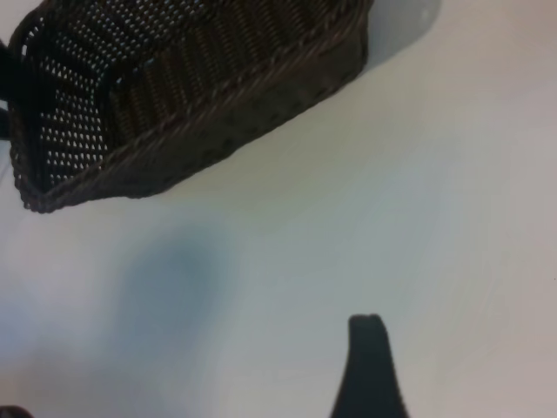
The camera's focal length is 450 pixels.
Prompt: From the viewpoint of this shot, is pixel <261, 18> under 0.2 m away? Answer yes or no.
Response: No

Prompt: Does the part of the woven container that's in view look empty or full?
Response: The part that can be seen looks empty.

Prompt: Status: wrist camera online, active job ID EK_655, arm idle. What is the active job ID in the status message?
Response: EK_655

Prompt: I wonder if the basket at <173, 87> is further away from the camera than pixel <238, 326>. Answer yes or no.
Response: Yes

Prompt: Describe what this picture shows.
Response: A dark brown woven basket sits on a pale surface, with dark, blurry gripper parts at the edges of the view.

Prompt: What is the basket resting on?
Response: A pale, plain surface

